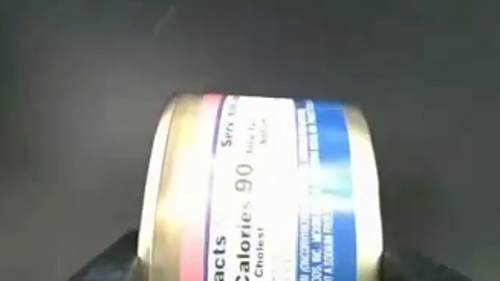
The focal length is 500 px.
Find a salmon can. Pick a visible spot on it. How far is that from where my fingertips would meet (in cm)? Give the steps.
Where the fingertips would meet: at (261, 251), depth ~ 10.9 cm
Salmon can: at (262, 232), depth ~ 9.1 cm
Forward = object depth - fingertip depth = 9.1 - 10.9 = -1.8 cm
Right of the fingertips ~ -0.2 cm
Down from the fingertips ~ -0.6 cm
Distance = sqrt(forward**2 + right**2 + down**2) = sqrt((-1.8)**2 + (-0.2)**2 + (-0.6)**2) = 1.9 cm
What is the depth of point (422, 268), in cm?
8.5
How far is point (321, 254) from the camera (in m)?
0.090
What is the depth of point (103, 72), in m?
0.211
